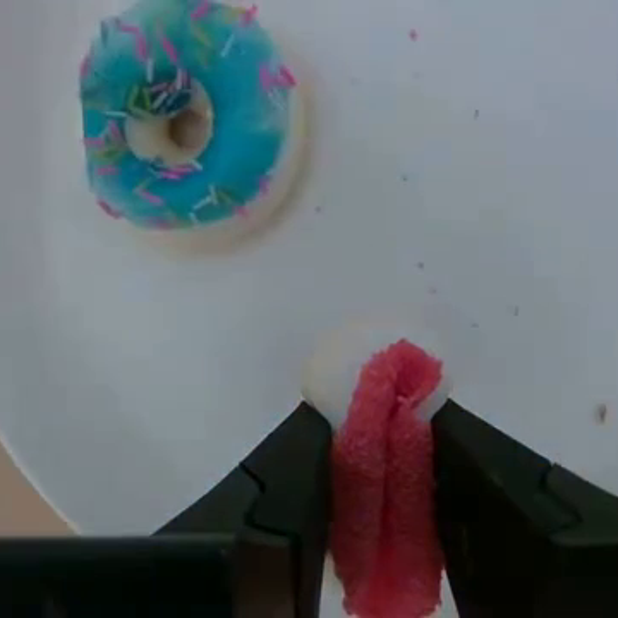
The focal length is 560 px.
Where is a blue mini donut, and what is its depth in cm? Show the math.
Position in the image: (182, 66)
Edges: (83, 115), (290, 115)
Apparent size = 290 - 83 = 207 px
Actual size ~ 4.1 cm
Distance = focal length * actual size / apparent size = 560 * 4.1 / 207 = 11.1 cm
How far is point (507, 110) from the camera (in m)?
0.12
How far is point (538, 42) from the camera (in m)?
0.12
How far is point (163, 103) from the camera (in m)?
0.11
